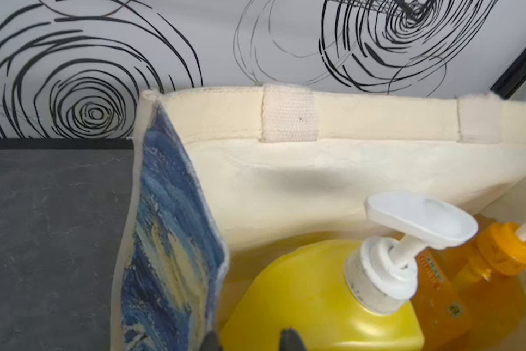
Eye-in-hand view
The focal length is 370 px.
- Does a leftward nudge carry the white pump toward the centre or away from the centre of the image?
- toward the centre
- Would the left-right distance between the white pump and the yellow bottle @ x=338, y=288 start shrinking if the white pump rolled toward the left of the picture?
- yes
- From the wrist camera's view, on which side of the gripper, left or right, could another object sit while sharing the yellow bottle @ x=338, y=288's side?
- right
